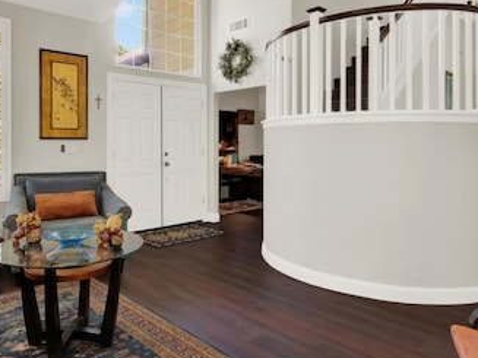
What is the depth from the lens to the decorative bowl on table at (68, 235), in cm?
268.8
